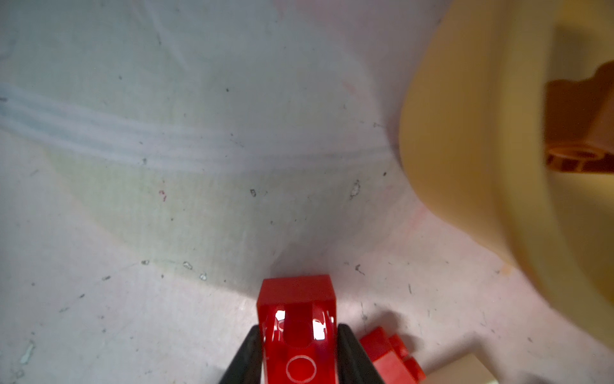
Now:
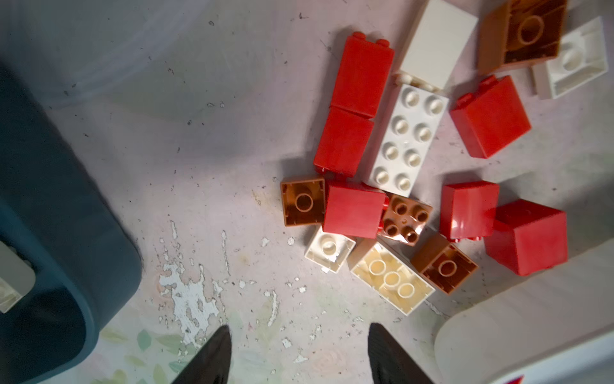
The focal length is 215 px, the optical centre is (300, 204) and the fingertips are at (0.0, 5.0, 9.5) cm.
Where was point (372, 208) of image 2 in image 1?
out of view
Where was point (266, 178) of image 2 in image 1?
[200, 382]
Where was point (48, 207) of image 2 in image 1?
out of view
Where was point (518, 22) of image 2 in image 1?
out of view
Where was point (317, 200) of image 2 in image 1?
out of view
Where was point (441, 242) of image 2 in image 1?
out of view
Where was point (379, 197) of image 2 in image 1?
out of view
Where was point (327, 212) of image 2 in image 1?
out of view
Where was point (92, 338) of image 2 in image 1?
out of view
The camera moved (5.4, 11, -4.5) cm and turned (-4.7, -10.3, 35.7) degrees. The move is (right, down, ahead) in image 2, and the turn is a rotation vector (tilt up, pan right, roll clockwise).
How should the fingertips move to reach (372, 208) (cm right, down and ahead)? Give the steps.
In image 1: out of view, so can't triangulate
Depth by eye ≈ 15.1 cm
Right of the camera = (x - centre x) · depth / focal length = (372 - 300) · 15.1 / 215 = 5.1 cm
Down from the camera = (y - centre y) · depth / focal length = (208 - 204) · 15.1 / 215 = 0.3 cm
From the fingertips = (right, down, depth) - fingertips = (5.1, 0.3, 15.1) - (0.0, 5.0, 9.5) = (5.1, -4.7, 5.6) cm
Would the fingertips close on that exact spot? no
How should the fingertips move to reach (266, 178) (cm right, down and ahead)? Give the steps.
In image 1: (200, 382)
Lens distortion: small
Corrected for the turn = (200, 382) rotated by (4.7, 10.3, -35.7) degrees = (351, 363)
Disparity in y = 363 - 178 = 185 px
Pixels from centre = 363 - 204 = 159 px
Depth = (focal length · move down - pixels from centre · move ahead) / disparity = (215 · 11 - 159 · (-4.5)) / 185 = (2365 - (-715.5)) / 185 = 3080.5 / 185 = 16.7 cm
Right of the camera = (x - centre x) · depth / focal length = (266 - 300) · 16.7 / 215 = -2.6 cm
Down from the camera = (y - centre y) · depth / focal length = (178 - 204) · 16.7 / 215 = -2.0 cm
From the fingertips = (right, down, depth) - fingertips = (-2.6, -2.0, 16.7) - (0.0, 5.0, 9.5) = (-2.6, -7.0, 7.2) cm
Would the fingertips close on that exact spot? no
